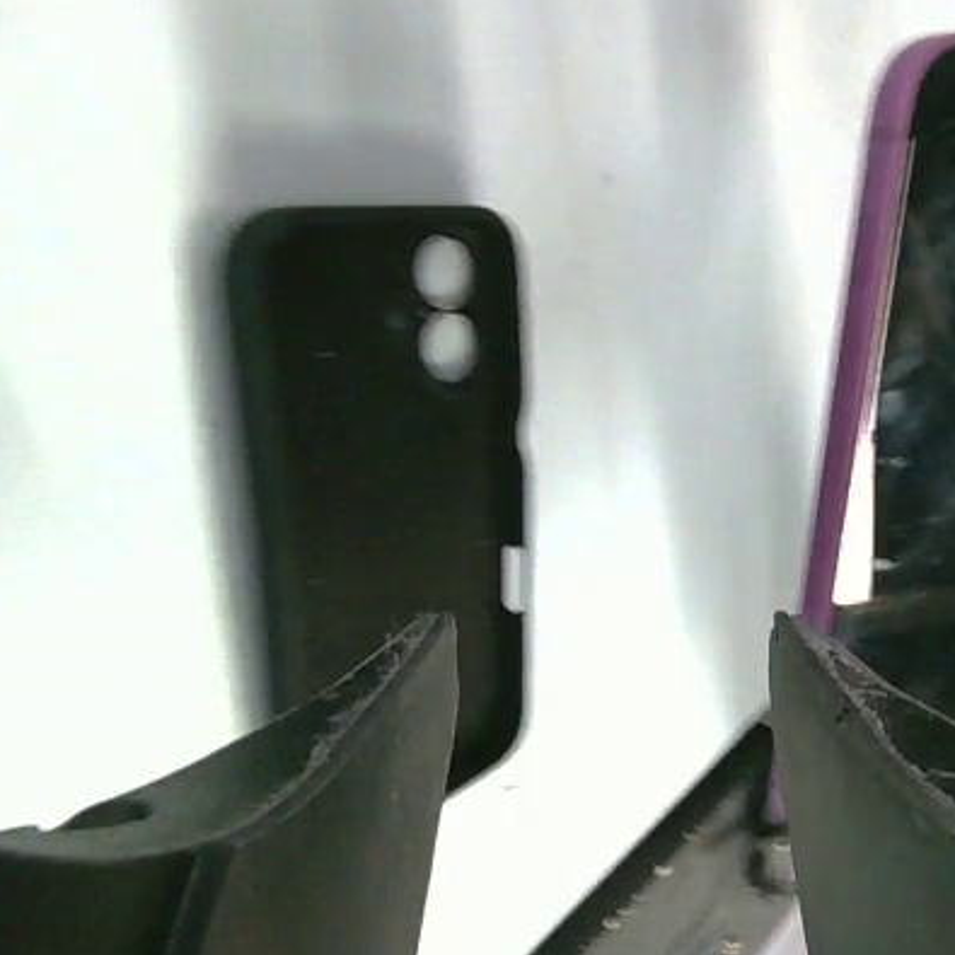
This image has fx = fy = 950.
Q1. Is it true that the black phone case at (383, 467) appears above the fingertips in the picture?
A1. yes

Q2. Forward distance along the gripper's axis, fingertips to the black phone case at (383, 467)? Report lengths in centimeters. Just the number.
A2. 6.4

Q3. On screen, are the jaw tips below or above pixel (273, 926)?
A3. above

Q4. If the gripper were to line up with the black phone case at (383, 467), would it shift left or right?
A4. left

